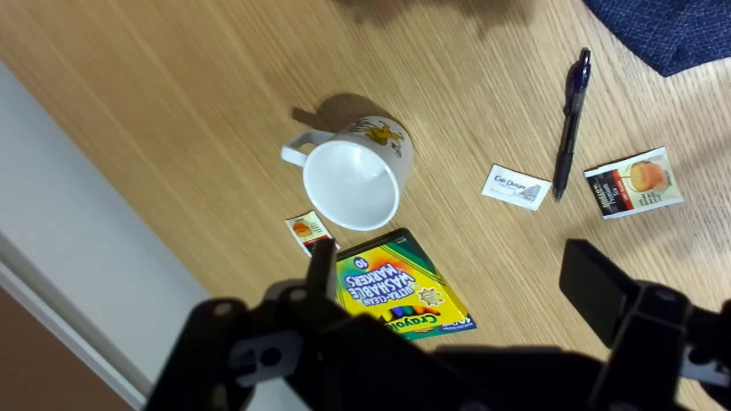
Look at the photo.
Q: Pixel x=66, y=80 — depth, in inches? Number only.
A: 22.5
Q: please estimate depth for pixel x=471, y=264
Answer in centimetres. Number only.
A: 48.8
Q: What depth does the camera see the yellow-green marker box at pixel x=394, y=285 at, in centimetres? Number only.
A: 53.5
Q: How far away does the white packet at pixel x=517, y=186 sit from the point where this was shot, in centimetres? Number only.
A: 41.2
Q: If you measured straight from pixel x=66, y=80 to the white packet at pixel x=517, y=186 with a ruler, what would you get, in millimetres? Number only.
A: 601
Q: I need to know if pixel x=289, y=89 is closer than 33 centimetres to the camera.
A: no
